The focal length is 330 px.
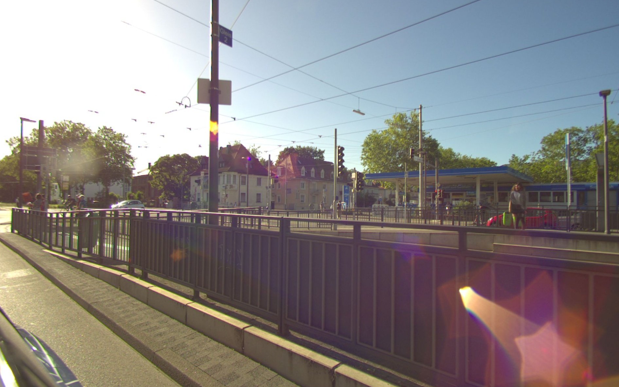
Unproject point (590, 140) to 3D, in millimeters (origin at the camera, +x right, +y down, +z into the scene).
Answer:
(57975, -10606, 68340)

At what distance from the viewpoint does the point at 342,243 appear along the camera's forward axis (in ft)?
38.0

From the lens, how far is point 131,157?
70.5 m

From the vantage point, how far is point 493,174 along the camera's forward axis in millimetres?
34823

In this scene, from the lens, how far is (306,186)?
79.8 metres

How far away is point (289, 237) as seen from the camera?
1389 cm

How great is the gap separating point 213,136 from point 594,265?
31.6ft

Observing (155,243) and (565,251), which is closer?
(565,251)

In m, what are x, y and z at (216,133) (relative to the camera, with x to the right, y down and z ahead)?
(-1.08, -0.67, 3.75)

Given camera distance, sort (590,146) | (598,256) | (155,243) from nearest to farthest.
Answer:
(598,256) → (155,243) → (590,146)

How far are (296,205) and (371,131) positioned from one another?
24300 mm

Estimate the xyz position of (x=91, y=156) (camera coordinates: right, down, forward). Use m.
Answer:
(-46.23, -7.57, 68.15)

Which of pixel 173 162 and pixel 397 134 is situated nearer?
pixel 397 134

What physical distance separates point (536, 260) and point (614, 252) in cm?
191

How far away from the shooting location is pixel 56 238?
8.18m

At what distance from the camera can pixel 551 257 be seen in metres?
9.03

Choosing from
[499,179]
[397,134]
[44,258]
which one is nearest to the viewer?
[44,258]

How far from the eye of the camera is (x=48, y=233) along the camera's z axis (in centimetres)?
877

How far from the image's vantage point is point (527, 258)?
29.7ft

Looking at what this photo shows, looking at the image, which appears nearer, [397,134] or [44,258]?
[44,258]

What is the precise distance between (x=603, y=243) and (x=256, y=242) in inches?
398

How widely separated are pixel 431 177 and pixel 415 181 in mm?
6001

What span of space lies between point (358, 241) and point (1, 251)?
36.1ft
